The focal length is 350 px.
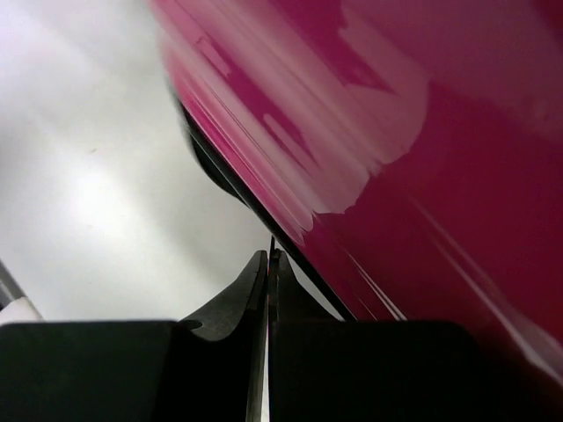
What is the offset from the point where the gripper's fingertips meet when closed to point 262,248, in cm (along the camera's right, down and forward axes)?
(-0.9, 0.5, 9.5)

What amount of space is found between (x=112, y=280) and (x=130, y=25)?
0.742ft

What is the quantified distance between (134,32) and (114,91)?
0.193 ft

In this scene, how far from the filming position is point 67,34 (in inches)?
12.66

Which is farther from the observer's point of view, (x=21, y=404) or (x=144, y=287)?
(x=144, y=287)

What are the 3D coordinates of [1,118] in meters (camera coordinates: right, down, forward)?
(-0.257, -0.087, 0.313)

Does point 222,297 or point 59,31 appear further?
point 59,31

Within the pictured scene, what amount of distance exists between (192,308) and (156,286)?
33 mm

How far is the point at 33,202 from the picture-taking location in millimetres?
286

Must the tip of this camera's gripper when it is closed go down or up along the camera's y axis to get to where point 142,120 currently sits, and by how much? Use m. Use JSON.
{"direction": "up", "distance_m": 0.097}

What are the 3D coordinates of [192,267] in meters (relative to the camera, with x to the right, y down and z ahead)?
(-0.065, 0.039, 0.250)

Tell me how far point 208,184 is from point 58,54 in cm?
20.5

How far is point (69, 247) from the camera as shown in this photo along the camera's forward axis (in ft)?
0.89

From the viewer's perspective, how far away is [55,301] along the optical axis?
262 millimetres

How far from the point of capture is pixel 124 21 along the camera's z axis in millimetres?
313

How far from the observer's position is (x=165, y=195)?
0.27 metres

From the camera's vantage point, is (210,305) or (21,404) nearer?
(21,404)

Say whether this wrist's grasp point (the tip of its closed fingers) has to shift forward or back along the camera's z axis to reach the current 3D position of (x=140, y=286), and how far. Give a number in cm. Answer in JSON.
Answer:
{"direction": "forward", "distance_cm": 10.5}

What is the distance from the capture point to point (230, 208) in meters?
0.26

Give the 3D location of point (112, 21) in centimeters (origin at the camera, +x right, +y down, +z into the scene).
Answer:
(-15.7, -17.6, 31.6)

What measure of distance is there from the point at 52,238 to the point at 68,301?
0.05m

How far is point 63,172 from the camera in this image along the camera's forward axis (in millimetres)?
288

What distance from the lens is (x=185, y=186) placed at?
0.870 ft

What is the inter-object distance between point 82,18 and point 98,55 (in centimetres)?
4.8

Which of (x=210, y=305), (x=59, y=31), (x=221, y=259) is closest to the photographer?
(x=210, y=305)

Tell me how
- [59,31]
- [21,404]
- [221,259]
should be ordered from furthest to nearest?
1. [59,31]
2. [221,259]
3. [21,404]

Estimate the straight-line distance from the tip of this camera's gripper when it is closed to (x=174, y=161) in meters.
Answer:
0.16
